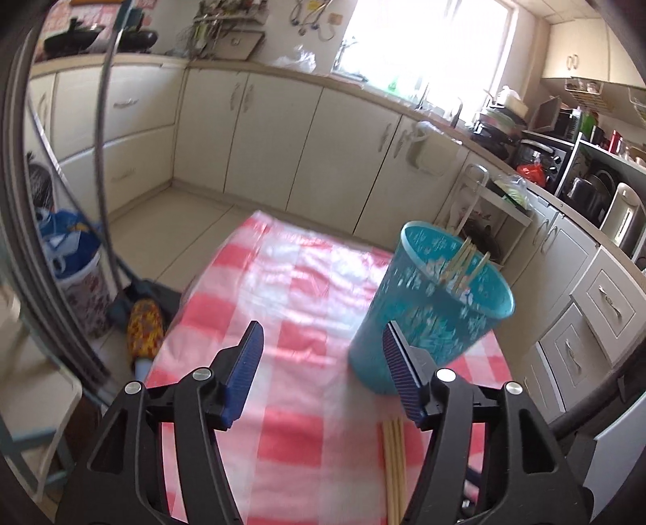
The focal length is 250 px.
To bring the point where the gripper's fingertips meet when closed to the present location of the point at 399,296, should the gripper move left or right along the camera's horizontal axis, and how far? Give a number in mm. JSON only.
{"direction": "right", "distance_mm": 63}

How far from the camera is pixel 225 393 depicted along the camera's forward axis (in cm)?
6.8

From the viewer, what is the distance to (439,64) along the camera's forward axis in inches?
44.36

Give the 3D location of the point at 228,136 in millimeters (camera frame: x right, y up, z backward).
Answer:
(-471, 638, -1078)

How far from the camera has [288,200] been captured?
4.095ft

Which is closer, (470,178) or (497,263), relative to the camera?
(470,178)

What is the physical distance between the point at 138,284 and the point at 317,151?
928 millimetres

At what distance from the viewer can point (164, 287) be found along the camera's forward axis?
747 millimetres

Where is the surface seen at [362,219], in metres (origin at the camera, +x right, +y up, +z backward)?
(0.211, 0.220, -1.247)

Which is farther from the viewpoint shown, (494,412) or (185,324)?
(185,324)

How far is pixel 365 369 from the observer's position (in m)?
0.24

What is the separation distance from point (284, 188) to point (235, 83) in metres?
0.61

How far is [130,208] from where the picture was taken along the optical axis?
38.40 inches

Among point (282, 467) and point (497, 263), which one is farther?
point (497, 263)

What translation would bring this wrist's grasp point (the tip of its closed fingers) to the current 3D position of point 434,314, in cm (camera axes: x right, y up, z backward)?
(8.4, -0.4, -3.7)

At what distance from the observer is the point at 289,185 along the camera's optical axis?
3.931ft

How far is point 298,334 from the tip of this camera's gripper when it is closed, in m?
0.16

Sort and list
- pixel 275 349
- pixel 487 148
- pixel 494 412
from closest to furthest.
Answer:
1. pixel 494 412
2. pixel 275 349
3. pixel 487 148

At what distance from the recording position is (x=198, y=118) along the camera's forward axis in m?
1.03

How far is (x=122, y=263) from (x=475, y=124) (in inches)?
78.84

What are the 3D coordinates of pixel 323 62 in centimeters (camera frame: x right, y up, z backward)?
(1.1, 129.8, -123.1)

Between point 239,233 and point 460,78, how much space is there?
180.4 cm

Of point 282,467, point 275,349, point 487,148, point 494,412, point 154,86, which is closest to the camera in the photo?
point 494,412

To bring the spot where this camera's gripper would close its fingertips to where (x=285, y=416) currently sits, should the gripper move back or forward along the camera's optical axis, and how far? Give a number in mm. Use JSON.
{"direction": "forward", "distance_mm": 65}

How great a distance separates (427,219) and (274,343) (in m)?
1.14

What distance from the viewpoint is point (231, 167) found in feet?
3.86

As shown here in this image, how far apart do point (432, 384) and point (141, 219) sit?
4.365ft
